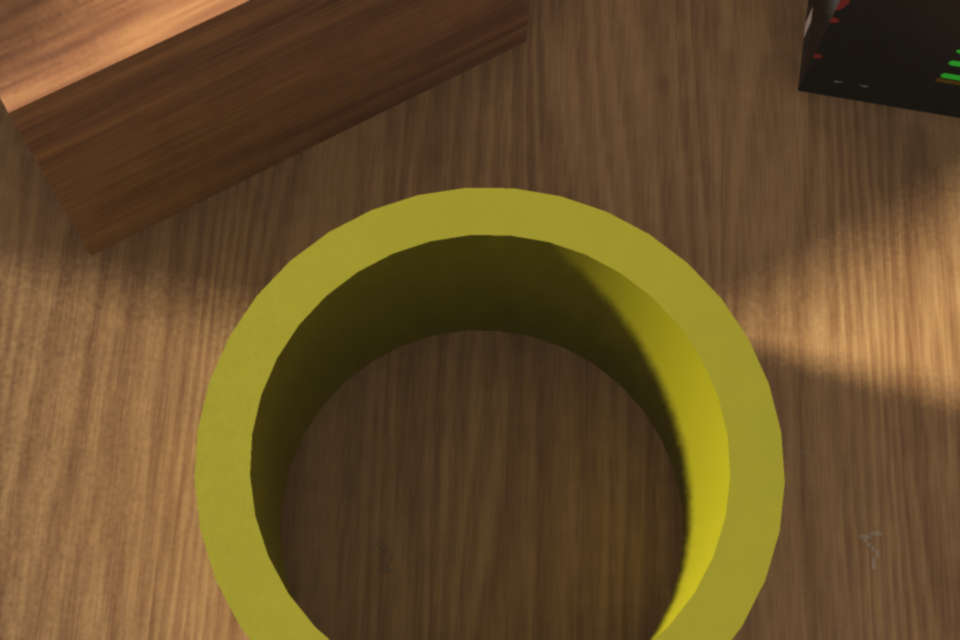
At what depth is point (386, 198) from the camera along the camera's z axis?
303 millimetres

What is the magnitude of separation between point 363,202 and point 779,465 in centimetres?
10.8

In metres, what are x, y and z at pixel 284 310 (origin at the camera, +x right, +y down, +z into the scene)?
(-0.032, -0.002, 0.243)

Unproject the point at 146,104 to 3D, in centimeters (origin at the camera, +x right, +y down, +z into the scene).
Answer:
(-5.8, -3.8, 26.0)

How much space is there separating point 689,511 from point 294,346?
0.081 m

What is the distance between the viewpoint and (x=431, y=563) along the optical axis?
0.278 m

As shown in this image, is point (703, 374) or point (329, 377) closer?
point (703, 374)

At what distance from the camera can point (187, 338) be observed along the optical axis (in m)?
0.292

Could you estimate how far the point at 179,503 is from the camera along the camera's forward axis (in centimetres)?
28.1

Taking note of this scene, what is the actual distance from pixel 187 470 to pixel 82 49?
8.3 cm

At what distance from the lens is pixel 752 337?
29.5cm

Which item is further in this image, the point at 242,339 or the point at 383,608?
the point at 383,608

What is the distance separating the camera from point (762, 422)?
239mm

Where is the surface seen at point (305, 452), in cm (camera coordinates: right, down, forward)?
(-3.3, 2.5, 28.5)

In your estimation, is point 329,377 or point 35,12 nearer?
point 35,12

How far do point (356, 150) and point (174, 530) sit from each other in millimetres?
85

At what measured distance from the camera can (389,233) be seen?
0.249 metres

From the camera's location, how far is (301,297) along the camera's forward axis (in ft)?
0.801

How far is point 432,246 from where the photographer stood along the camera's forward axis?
0.822ft

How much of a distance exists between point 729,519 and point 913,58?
11.3 cm

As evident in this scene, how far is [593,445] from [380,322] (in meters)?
0.048
